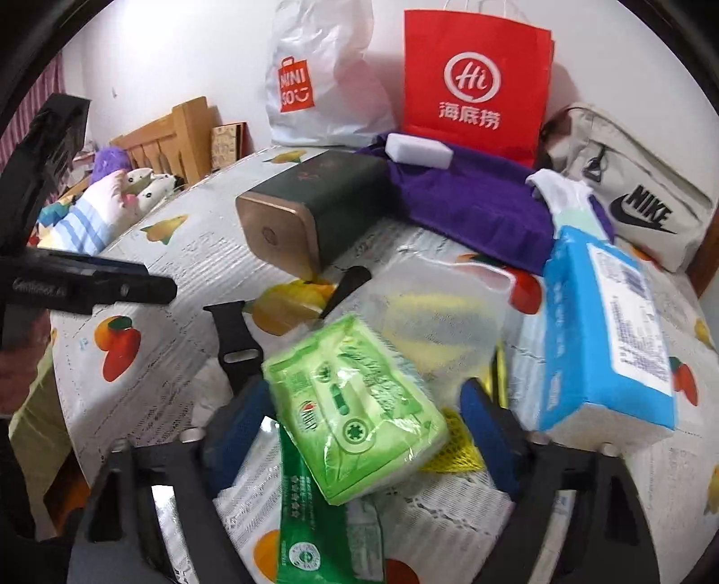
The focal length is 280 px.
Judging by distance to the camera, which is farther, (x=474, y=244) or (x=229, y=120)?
(x=229, y=120)

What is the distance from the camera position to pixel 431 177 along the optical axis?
32.3cm

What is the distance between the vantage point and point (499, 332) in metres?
0.143

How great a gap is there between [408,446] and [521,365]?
0.116 metres

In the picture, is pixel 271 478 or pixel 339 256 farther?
pixel 339 256

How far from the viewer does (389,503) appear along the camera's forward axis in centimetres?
11.0

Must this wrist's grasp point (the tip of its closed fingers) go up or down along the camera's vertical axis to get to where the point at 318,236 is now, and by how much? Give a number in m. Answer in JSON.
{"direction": "up", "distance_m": 0.085}

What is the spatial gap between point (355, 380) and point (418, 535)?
8.7cm

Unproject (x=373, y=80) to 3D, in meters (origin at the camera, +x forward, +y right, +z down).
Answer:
(0.348, 0.013, -0.374)

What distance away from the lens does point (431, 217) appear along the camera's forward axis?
0.800 ft

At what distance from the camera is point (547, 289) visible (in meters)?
0.197

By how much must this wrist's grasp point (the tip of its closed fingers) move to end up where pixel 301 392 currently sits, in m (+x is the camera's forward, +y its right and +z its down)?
(-0.020, -0.028, 0.000)

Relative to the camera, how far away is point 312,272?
206mm

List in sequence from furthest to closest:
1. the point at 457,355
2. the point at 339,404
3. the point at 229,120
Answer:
the point at 229,120
the point at 457,355
the point at 339,404

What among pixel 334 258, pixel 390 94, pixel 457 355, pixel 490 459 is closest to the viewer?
pixel 490 459

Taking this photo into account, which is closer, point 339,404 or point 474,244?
point 339,404

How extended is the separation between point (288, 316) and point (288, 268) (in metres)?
0.047

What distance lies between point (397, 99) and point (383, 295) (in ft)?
1.537

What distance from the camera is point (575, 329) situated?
0.121 m

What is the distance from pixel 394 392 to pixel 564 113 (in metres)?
0.491

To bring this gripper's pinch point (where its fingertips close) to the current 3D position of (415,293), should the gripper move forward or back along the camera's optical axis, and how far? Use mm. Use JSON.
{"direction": "forward", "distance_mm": 36}

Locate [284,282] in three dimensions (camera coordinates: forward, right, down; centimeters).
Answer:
(21.3, -6.4, -1.9)

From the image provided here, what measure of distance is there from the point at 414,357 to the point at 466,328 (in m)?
0.035

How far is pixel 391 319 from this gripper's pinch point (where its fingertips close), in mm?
41

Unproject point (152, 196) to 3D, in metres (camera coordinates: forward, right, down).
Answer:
(0.836, -0.893, -0.457)

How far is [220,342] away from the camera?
161mm

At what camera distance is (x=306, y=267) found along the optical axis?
0.666 feet
